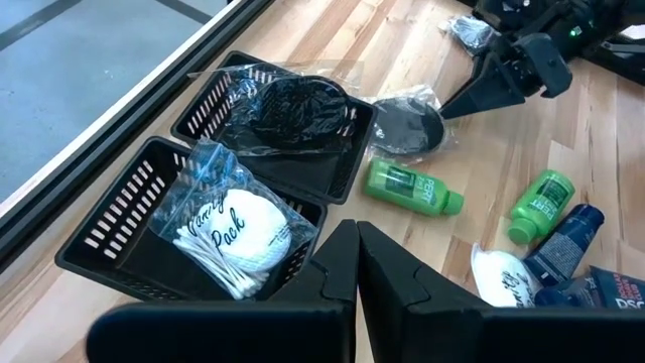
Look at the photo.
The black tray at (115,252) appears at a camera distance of 25.2 centimeters.
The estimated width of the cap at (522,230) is 2.4 centimeters.
